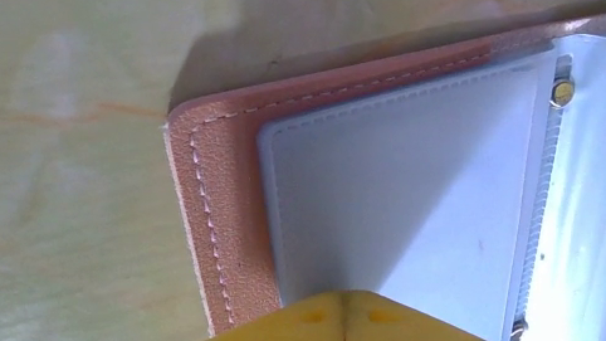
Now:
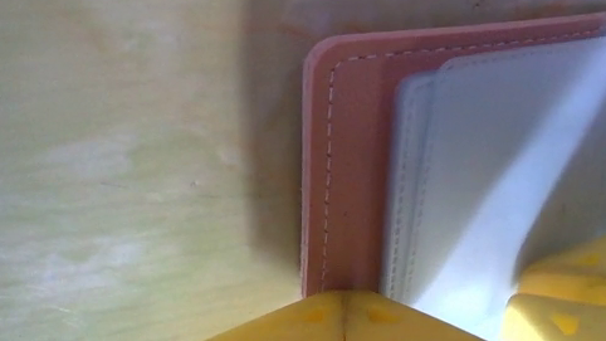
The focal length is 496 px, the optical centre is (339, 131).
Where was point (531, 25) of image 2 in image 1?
[344, 78]
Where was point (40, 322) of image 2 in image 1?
out of view
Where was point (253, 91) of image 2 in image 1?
out of view
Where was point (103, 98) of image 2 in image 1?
out of view
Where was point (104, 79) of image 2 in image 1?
out of view
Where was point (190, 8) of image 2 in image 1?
out of view
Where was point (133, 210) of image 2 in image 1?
out of view
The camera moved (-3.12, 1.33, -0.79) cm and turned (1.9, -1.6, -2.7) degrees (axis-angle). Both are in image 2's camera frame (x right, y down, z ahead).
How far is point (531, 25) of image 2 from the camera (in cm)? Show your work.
In image 1: (344, 78)
Lens distortion: small
Corrected for the turn = (344, 78) rotated by (-1.9, 1.6, 2.7) degrees = (360, 95)
Shift in x = 360 - 531 = -171 px
Pixels from centre = 360 - 339 = 21 px
Depth = (focal length · move right - pixels from centre · move ahead) / shift = (496 · (-3.12) - 21 · (-0.79)) / (-171) = (-1547.52 - (-16.59)) / (-171) = -1530.93 / (-171) = 9.0 cm
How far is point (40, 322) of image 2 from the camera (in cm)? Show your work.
In image 1: out of view, so can't triangulate
Estimated depth ≈ 7.2 cm
